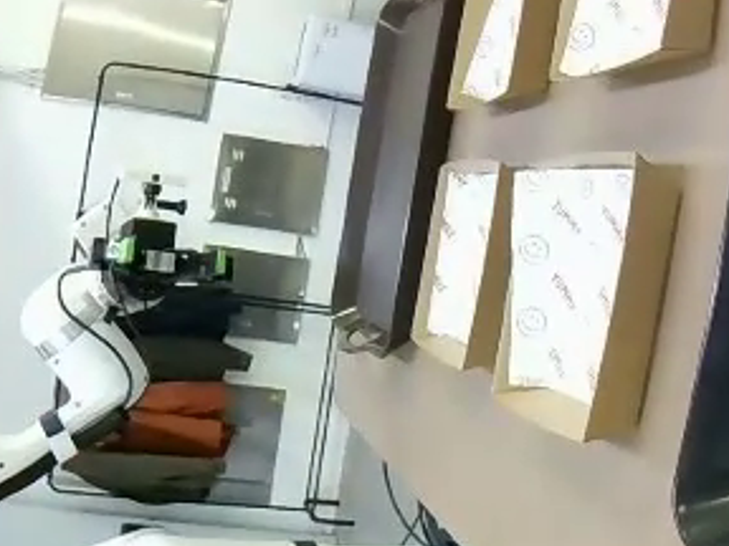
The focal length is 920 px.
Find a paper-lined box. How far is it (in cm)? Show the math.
Position in the image: (467, 198)
Edges: (452, 364), (482, 162)
Span in the image = sqrt((482 - 452)^2 + (364 - 162)^2) = 204 px
Physical span: about 14.8 cm
Distance = focal length * physical span / span in the image = 920 * 14.8 / 204 = 66.7 cm
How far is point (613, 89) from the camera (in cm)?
50.6
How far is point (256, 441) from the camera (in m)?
4.58
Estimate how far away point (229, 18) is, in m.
4.26
